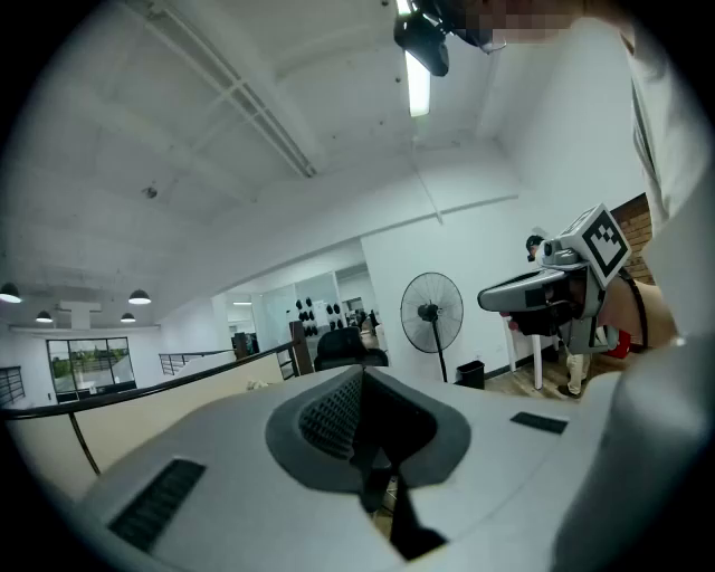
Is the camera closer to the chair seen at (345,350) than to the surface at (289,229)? Yep
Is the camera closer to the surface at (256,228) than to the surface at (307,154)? Nope
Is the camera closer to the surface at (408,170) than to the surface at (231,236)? Yep
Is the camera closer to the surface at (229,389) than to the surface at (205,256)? Yep
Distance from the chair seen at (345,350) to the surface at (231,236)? The chair seen at (345,350) lies at a distance from the surface at (231,236) of about 3.16 metres.
